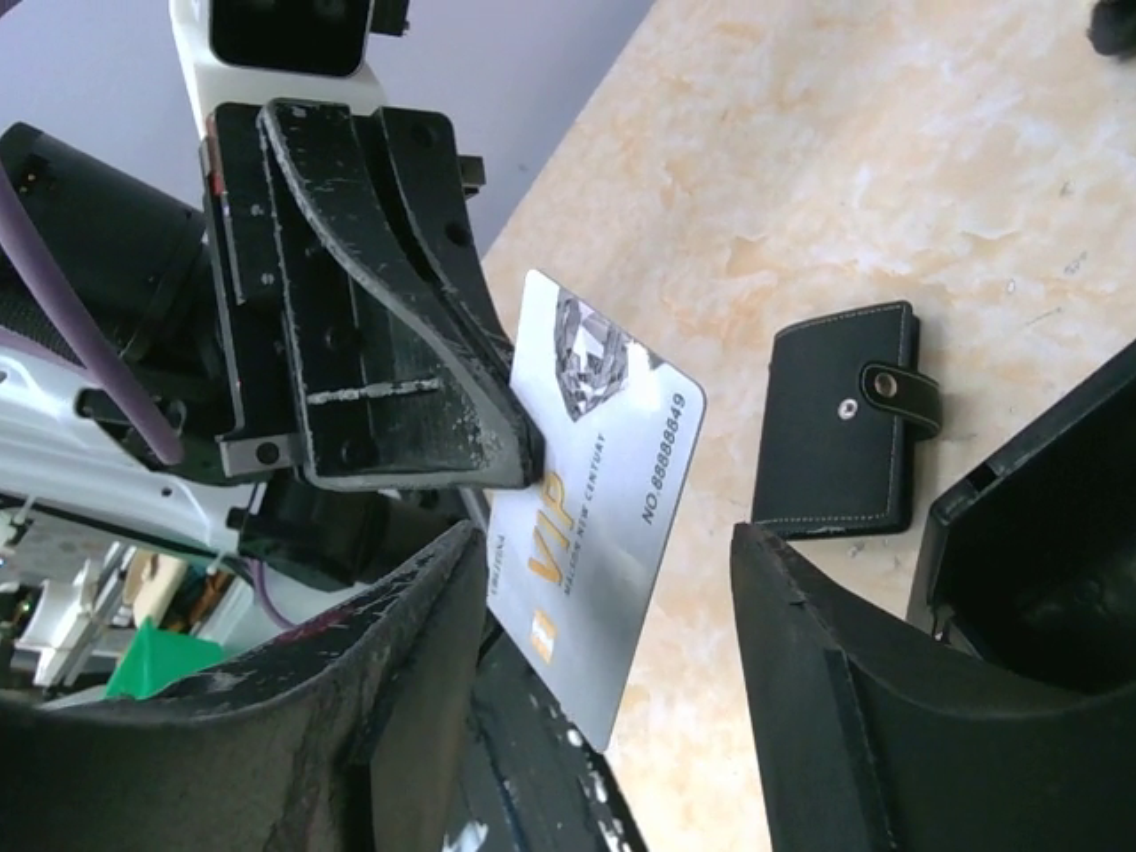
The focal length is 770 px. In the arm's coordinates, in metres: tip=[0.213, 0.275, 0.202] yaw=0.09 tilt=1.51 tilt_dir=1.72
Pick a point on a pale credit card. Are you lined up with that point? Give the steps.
Pale credit card: at (577, 540)
Going straight down, the gripper lands at: (611, 536)
Offset right in the image ~ -0.006 m
Offset up in the image ~ 0.000 m
Image right, in the arm's axes = (cos(yaw), sin(yaw)) = (cos(0.09), sin(0.09)) = (0.996, 0.090)
Image up, in the arm's axes = (-sin(yaw), cos(yaw)) = (-0.090, 0.996)
Move = offset right * image right + offset up * image up = -0.006 * (0.996, 0.090) + 0.000 * (-0.090, 0.996) = (-0.006, -0.001) m
New position = tip + move = (0.213, 0.275) + (-0.006, -0.001) = (0.207, 0.274) m
Distance to move = sqrt((-0.006)**2 + (-0.001)**2) = 0.006 m
Lined up (within 0.02 m)? 0.006 < 0.02, so yes
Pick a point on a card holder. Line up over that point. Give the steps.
Card holder: at (828, 386)
Going straight down, the gripper lands at: (611, 536)
Offset right in the image ~ -0.028 m (measured parallel to the ground, though from here the point appears right of the landing spot)
Offset up in the image ~ 0.148 m
Image right, in the arm's axes = (cos(yaw), sin(yaw)) = (cos(0.09), sin(0.09)) = (0.996, 0.090)
Image up, in the arm's axes = (-sin(yaw), cos(yaw)) = (-0.090, 0.996)
Move = offset right * image right + offset up * image up = -0.028 * (0.996, 0.090) + 0.148 * (-0.090, 0.996) = (-0.041, 0.145) m
New position = tip + move = (0.213, 0.275) + (-0.041, 0.145) = (0.172, 0.420) m
Distance to move = sqrt((-0.041)**2 + 0.145**2) = 0.151 m
Lined up to begin with (within 0.02 m)? 0.151 >= 0.02, so no
